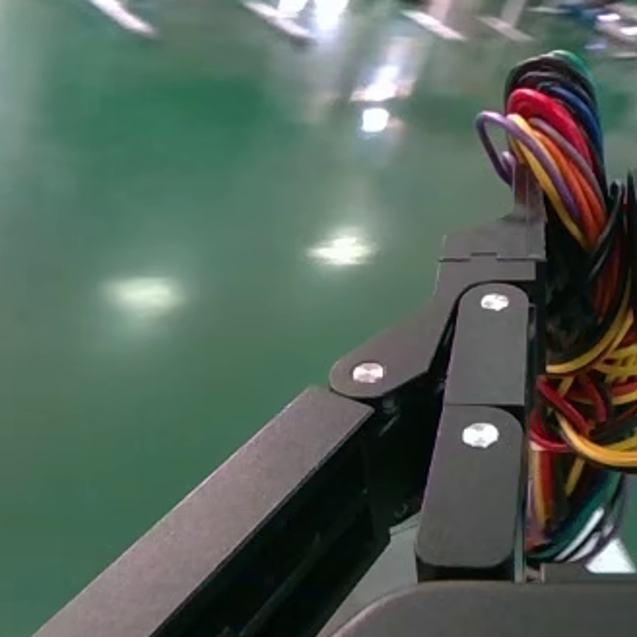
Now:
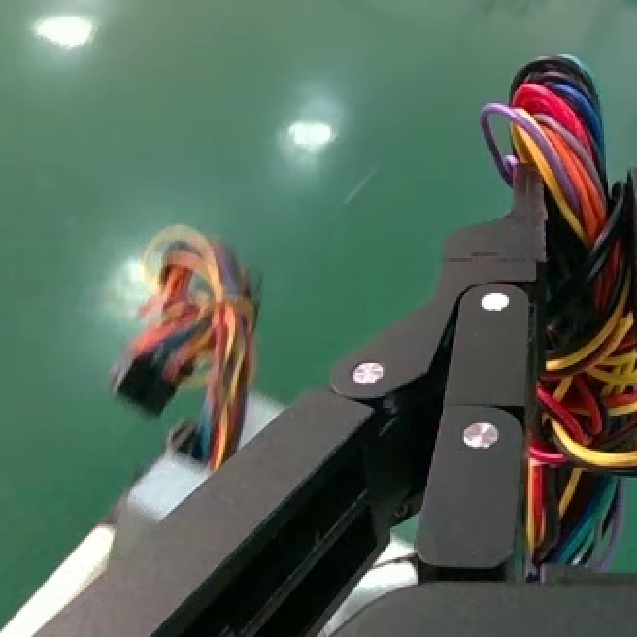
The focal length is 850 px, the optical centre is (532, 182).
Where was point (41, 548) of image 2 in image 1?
out of view
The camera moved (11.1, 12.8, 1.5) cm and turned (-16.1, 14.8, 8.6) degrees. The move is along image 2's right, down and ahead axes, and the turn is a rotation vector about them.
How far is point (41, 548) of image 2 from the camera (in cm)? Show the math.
Same point in image 1: out of view, so can't triangulate
Depth: about 116.9 cm
